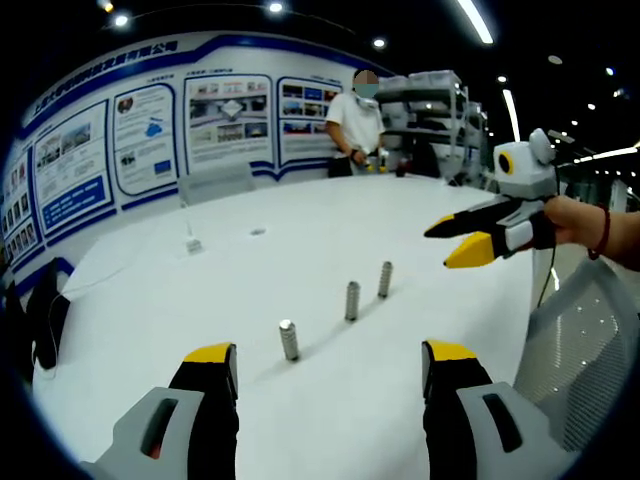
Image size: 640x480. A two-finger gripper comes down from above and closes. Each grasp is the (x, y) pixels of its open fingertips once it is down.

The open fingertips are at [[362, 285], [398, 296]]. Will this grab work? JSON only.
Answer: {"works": false, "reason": "misses"}

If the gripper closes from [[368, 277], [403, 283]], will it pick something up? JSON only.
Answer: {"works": true}

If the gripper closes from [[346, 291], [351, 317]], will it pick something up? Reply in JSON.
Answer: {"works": true}

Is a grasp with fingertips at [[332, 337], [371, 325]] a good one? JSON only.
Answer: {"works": false, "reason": "misses"}

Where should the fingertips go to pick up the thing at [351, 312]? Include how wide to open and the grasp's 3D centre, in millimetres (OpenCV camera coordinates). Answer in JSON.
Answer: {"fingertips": [[343, 293], [361, 314]], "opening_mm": 45, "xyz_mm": [33, 73, 255]}

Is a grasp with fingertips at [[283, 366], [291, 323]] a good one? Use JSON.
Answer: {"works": true}

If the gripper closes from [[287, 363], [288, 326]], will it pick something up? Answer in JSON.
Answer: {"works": true}

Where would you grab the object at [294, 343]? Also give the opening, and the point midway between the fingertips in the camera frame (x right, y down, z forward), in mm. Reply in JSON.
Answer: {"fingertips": [[268, 333], [316, 350]], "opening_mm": 57, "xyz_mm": [-35, 101, 202]}

